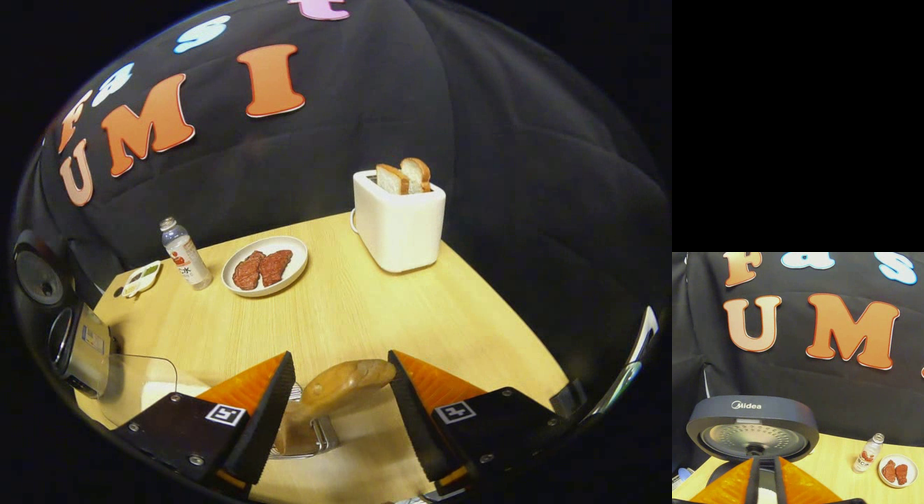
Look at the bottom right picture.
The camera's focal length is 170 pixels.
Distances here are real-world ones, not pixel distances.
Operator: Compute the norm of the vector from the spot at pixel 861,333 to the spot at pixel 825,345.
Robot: About 16.5cm
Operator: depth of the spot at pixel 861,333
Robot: About 60.0cm
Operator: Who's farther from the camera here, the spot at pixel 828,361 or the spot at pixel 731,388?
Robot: The spot at pixel 731,388
